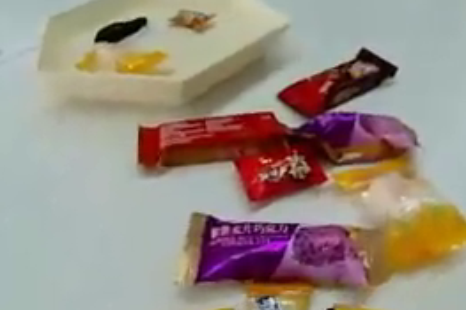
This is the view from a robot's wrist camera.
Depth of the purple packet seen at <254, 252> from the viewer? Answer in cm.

~14.9 centimeters

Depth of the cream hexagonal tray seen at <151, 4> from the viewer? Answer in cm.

~36.7 centimeters

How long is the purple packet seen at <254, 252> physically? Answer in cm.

~7.8 centimeters

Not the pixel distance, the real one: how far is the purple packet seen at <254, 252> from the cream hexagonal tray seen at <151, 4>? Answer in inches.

~12.3 inches

